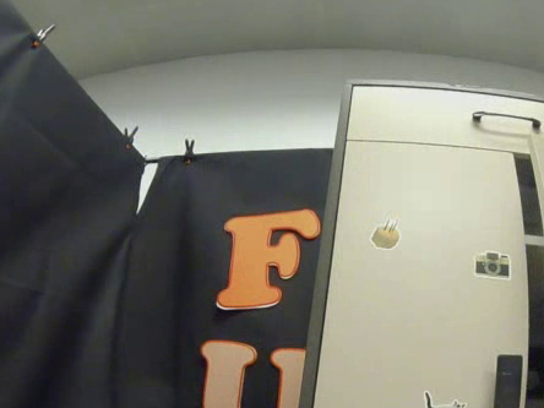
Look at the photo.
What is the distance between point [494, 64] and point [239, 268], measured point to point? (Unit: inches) 83.7 inches
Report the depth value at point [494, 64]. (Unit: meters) 2.026 meters
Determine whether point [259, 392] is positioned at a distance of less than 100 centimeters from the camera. Yep
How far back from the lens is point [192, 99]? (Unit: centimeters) 236.0 centimeters
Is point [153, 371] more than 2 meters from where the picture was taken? Nope
